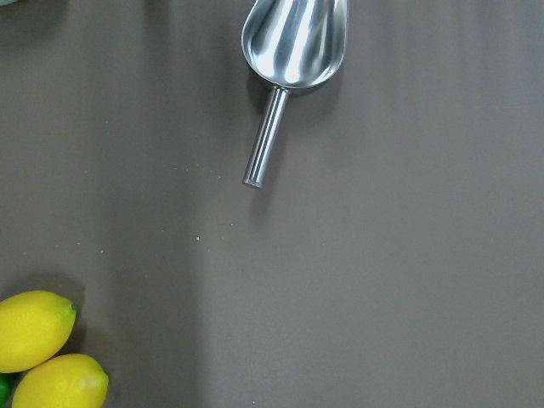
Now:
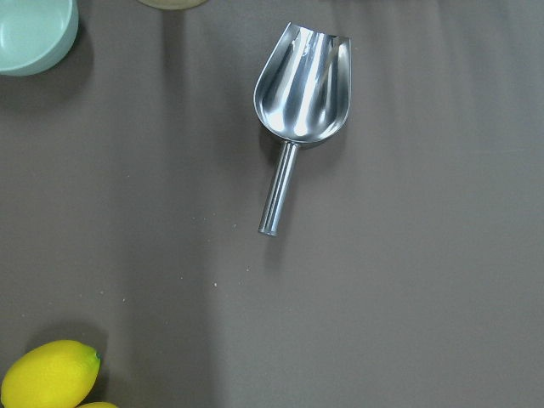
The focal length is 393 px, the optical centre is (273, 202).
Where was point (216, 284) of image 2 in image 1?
[198, 238]
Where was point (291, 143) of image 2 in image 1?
[281, 88]
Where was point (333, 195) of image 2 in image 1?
[324, 149]
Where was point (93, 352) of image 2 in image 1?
[68, 303]
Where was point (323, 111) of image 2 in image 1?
[317, 57]
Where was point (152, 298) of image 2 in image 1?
[131, 251]
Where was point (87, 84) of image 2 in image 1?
[63, 20]
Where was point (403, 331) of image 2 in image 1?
[390, 290]
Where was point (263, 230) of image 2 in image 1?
[247, 181]
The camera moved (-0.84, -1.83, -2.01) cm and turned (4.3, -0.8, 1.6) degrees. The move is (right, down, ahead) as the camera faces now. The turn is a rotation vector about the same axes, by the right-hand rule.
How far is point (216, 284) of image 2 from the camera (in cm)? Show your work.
Same point in image 1: (198, 238)
Lens distortion: small
Without the rotation = (198, 238) rotated by (-4.3, 0.8, -1.6) degrees = (204, 270)
Shift in y = 270 − 284 = -14 px
Pixels from centre = 270 − 202 = 68 px
Depth = (focal length × move down − pixels from centre × move ahead) ÷ shift = (393 × (-1.83) − 68 × (-2.01)) ÷ (-14) = (-719.19 − (-136.68)) ÷ (-14) = -582.51 ÷ (-14) = 41.6 cm
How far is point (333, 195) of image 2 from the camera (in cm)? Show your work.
Same point in image 1: (324, 149)
Lens distortion: small
Without the rotation = (324, 149) rotated by (-4.3, 0.8, -1.6) degrees = (328, 177)
Shift in y = 177 − 195 = -18 px
Pixels from centre = 177 − 202 = -25 px
Depth = (focal length × move down − pixels from centre × move ahead) ÷ shift = (393 × (-1.83) − (-25) × (-2.01)) ÷ (-18) = (-719.19 − 50.25) ÷ (-18) = -769.44 ÷ (-18) = 42.7 cm
